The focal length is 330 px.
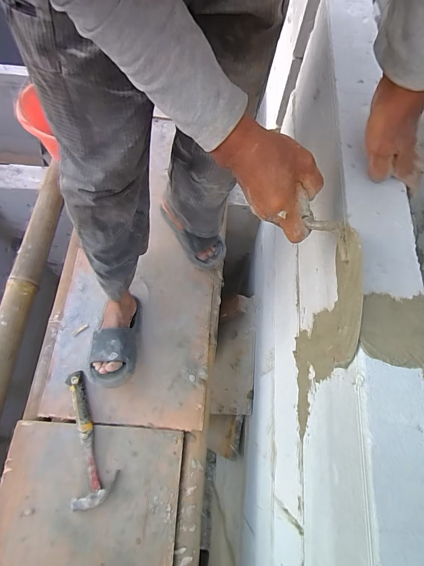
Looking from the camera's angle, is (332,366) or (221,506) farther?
(221,506)

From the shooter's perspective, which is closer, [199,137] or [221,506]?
[199,137]

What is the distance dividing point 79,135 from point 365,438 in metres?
0.486

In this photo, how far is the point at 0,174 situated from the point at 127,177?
85.6 centimetres

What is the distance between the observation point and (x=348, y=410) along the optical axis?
1.078ft

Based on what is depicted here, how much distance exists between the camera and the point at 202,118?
0.322 meters

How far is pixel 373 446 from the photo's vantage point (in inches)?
11.28

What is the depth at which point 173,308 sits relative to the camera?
35.24 inches

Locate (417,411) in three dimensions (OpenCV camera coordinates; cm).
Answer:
(18.6, 11.6, 29.8)

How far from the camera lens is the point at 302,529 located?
0.442 m

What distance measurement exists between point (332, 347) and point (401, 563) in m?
0.192

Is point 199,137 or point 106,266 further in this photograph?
point 106,266

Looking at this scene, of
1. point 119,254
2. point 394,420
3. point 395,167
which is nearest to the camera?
point 394,420

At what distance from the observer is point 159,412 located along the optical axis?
0.765 metres

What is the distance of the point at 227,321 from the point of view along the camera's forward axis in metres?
1.202

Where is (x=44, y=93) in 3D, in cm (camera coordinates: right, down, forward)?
(-21.1, -23.9, 41.5)

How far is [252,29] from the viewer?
1.281 ft

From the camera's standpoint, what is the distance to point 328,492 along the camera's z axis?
361 mm

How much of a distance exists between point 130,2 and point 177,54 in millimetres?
50

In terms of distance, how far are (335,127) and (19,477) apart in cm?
90.7

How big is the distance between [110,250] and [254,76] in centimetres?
38.4

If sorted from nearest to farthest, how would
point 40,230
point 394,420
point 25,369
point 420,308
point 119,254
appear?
point 394,420
point 420,308
point 119,254
point 40,230
point 25,369

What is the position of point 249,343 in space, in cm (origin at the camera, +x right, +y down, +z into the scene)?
(12.3, 20.0, 108.5)
